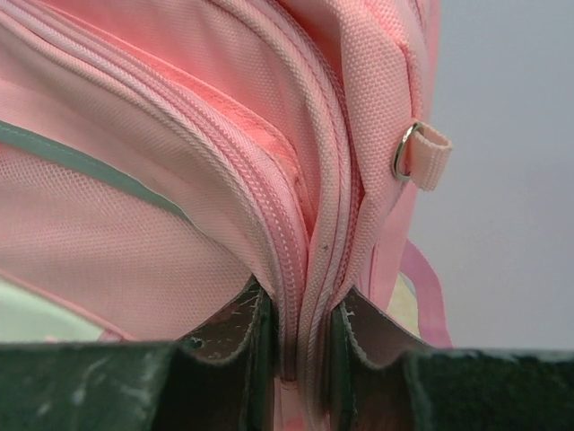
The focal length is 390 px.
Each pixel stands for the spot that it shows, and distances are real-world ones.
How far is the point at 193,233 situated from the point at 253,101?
0.067 metres

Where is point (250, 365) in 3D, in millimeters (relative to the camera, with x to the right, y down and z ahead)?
(-6, 26, 67)

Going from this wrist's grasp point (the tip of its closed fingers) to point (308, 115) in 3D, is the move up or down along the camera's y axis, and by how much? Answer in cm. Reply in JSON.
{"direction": "up", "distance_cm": 4.9}

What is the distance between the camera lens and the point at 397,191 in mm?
103

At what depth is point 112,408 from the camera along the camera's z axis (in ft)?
0.104

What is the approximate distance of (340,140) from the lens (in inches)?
3.92

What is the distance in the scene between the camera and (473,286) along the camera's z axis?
1.781 feet

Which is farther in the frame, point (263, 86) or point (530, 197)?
point (530, 197)

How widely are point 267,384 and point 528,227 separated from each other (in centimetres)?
49.2

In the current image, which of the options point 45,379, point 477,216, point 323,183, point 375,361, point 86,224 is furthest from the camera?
point 477,216

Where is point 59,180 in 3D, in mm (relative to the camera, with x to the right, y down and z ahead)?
(-103, -16, 183)

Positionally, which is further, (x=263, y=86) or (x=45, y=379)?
(x=263, y=86)

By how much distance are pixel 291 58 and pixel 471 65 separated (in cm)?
50.6

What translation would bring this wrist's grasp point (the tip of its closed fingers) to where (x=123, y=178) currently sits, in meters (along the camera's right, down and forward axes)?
(-0.078, -0.038, 0.024)

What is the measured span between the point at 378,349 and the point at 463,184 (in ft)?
1.737

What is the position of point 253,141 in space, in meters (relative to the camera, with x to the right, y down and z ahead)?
(-0.009, -0.021, 0.112)

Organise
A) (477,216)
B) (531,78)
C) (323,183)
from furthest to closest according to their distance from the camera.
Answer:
(477,216)
(531,78)
(323,183)

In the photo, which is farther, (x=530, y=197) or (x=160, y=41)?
(x=530, y=197)

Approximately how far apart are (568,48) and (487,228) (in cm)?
23.6

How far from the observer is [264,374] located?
9.0cm

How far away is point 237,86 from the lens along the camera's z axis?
12.3 centimetres

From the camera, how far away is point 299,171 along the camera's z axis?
112 millimetres

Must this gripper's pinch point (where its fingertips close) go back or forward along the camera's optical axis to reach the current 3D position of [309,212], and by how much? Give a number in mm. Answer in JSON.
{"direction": "back", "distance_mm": 40}

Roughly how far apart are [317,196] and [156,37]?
0.082 m

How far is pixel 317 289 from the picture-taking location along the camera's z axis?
102mm

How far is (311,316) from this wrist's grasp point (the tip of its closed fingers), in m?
0.045

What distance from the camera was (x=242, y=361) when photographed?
63 mm
